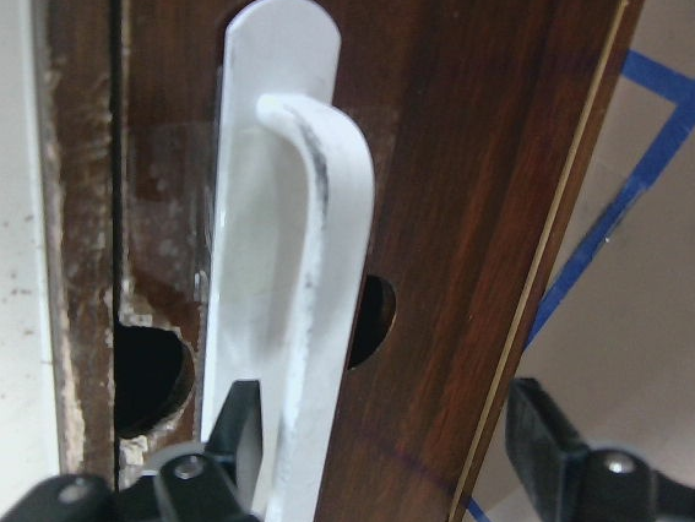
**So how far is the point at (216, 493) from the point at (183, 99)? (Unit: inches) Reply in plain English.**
The vector from the point at (216, 493) to the point at (183, 99) has a length of 3.2 in.

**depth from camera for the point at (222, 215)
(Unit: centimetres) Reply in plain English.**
The distance between the lens and the point at (222, 215) is 13.8 cm.

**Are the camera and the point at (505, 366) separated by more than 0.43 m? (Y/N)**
N

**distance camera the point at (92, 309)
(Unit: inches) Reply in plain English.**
Relative to the camera, the point at (92, 309) sits at a depth of 5.3 in.

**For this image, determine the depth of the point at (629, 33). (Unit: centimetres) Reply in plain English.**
The range from the camera to the point at (629, 33) is 21.6 cm.

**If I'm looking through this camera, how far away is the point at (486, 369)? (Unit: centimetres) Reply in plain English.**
From where the picture was taken, the point at (486, 369) is about 26.6 cm away.

